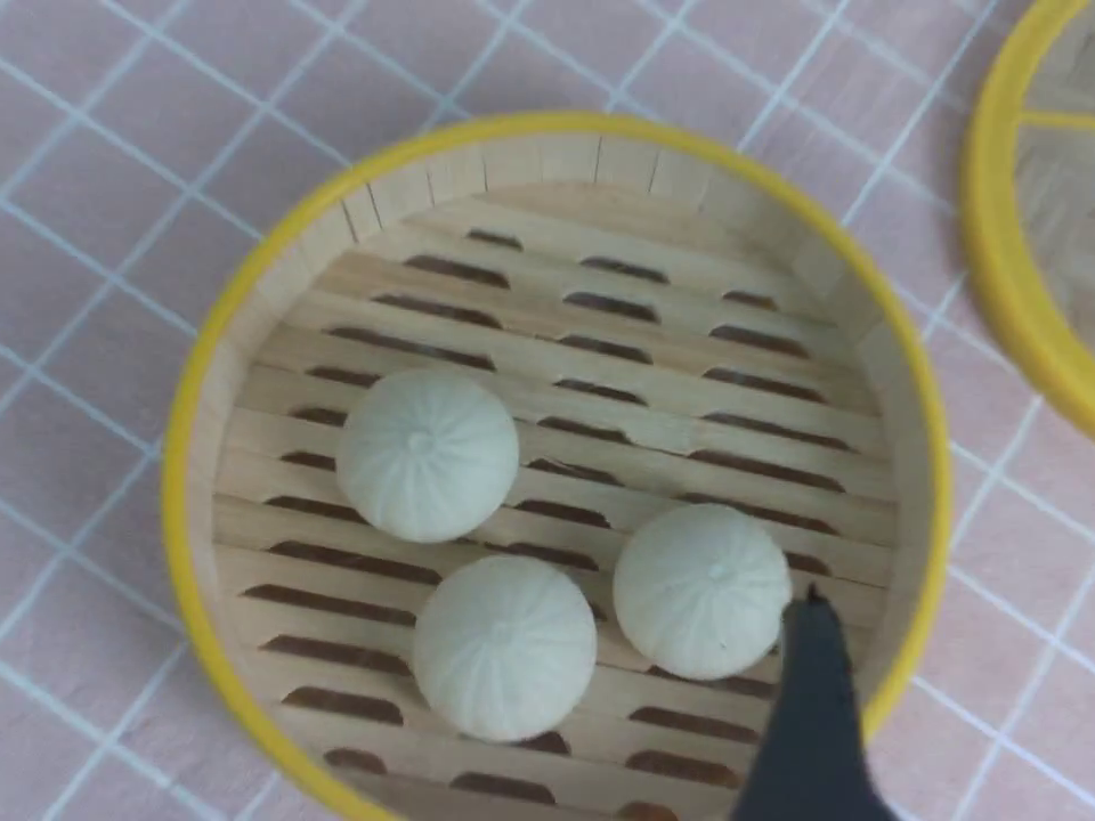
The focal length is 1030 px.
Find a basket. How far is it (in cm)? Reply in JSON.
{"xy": [567, 254], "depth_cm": 33.8}
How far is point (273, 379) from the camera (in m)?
0.313
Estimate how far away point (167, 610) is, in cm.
33.0
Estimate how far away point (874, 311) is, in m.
0.315
